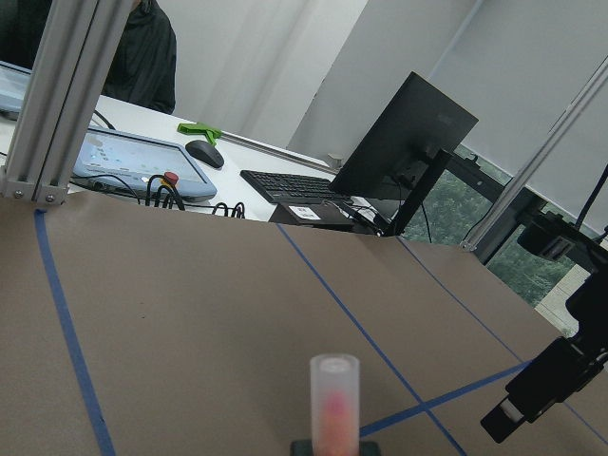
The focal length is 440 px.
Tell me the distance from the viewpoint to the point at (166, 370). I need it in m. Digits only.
0.415
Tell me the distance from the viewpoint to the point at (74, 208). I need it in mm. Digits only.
539
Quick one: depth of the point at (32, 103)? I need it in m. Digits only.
0.445
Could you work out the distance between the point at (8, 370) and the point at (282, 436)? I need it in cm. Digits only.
24.0
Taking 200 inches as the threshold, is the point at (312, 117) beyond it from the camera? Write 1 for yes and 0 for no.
0
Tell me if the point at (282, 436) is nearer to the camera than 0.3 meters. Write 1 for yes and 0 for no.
0
